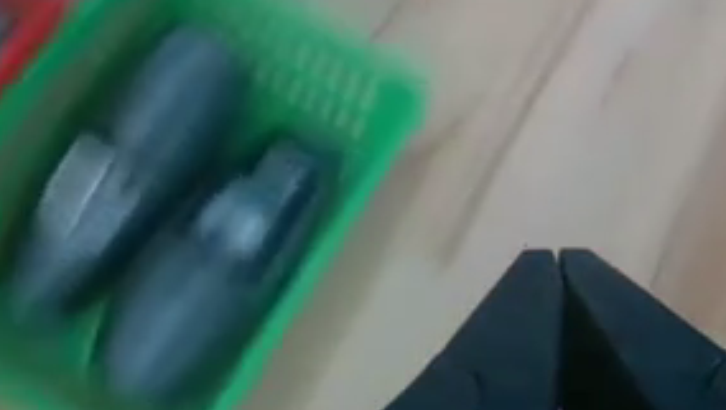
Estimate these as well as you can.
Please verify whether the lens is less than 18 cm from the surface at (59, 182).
No

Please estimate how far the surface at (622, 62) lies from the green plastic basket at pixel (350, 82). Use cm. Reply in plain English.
Measured point to point, the surface at (622, 62) and the green plastic basket at pixel (350, 82) are 12.9 cm apart.

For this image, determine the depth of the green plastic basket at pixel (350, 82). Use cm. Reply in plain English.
The green plastic basket at pixel (350, 82) lies at roughly 29.8 cm from the camera.

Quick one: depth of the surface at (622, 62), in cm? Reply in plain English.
The estimated depth of the surface at (622, 62) from the camera is 34.8 cm.

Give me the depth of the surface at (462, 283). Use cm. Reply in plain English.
The camera is separated from the surface at (462, 283) by 32.0 cm.

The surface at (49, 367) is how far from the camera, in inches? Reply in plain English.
The camera sees the surface at (49, 367) at a depth of 10.8 in.

